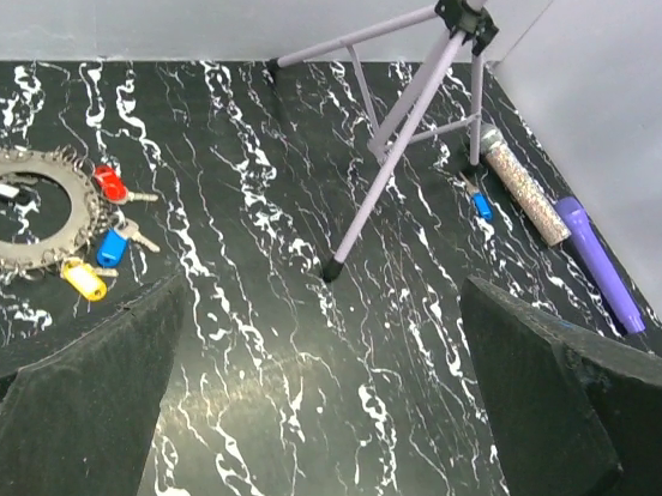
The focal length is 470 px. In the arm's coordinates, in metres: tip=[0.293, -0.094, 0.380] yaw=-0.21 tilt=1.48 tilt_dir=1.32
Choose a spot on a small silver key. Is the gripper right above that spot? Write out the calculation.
Small silver key: at (127, 230)
Going straight down, the gripper lands at: (181, 457)
Error right in the image: about -0.096 m
Error up in the image: about 0.219 m
Image right, in the arm's axes = (cos(yaw), sin(yaw)) = (cos(-0.21), sin(-0.21)) = (0.978, -0.208)
Image up, in the arm's axes = (-sin(yaw), cos(yaw)) = (0.208, 0.978)
Move = error right * image right + error up * image up = -0.096 * (0.978, -0.208) + 0.219 * (0.208, 0.978) = (-0.048, 0.234) m
New position = tip + move = (0.293, -0.094) + (-0.048, 0.234) = (0.245, 0.140) m
Length of the move = sqrt((-0.048)^2 + 0.234^2) = 0.239 m
Lined up (within 0.02 m)? 0.239 >= 0.02, so no
